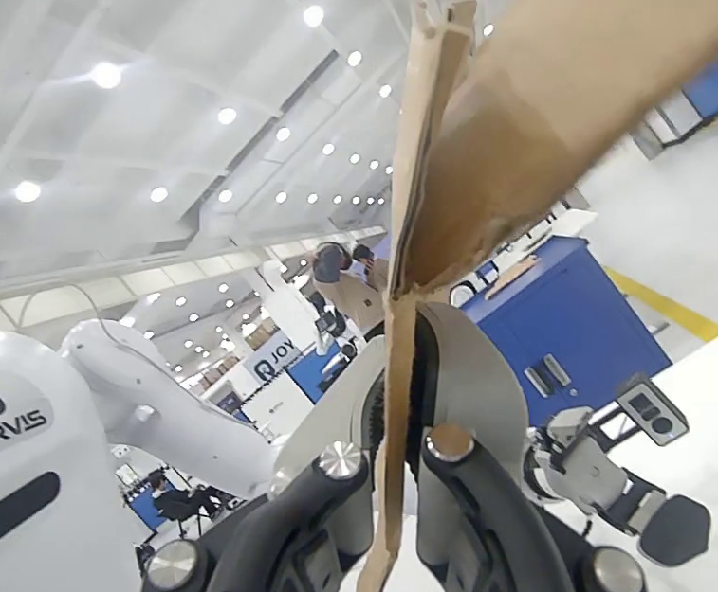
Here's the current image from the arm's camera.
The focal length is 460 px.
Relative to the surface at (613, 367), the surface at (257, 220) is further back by 5.3 m.
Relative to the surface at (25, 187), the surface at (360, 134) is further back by 2.4 m.
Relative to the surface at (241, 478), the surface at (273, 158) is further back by 5.8 m.
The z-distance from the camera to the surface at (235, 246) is 6.6 m.
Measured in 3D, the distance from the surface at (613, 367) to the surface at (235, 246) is 5.9 m.
